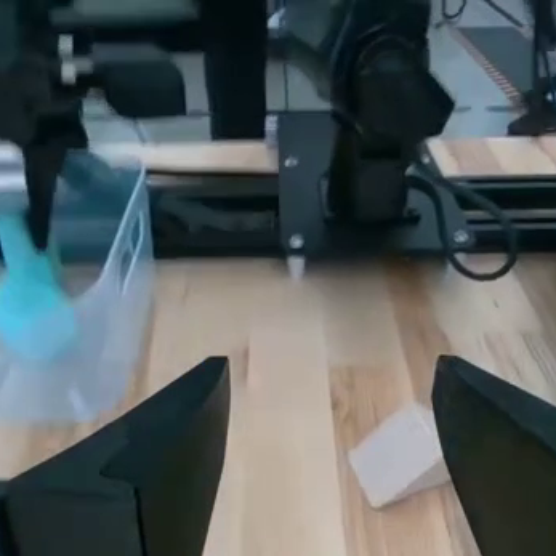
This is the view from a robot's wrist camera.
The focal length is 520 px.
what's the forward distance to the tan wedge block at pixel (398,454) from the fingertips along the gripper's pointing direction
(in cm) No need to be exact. 9
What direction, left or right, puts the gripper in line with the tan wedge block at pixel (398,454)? right
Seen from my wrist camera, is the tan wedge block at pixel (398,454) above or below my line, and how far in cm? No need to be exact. 9 down
